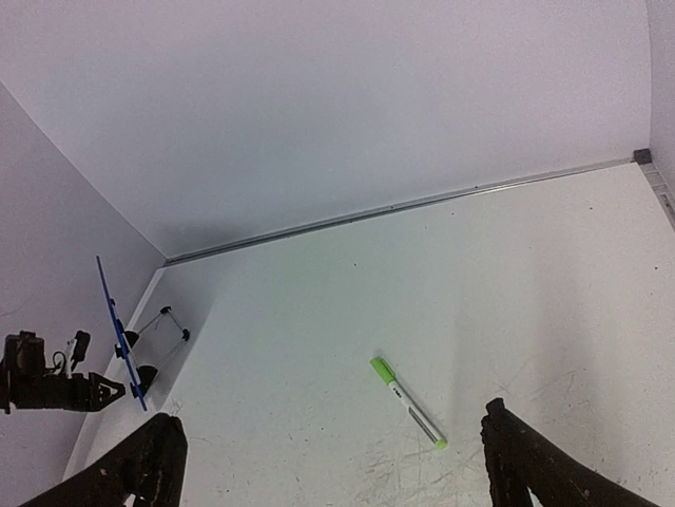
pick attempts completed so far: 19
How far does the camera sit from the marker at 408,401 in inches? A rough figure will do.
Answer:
~15 inches
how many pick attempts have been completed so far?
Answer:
19 pick attempts have been completed so far.
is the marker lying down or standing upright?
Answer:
the marker is lying down flat on the white surface.
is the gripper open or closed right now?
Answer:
it's open
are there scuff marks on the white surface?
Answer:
yes, there are some
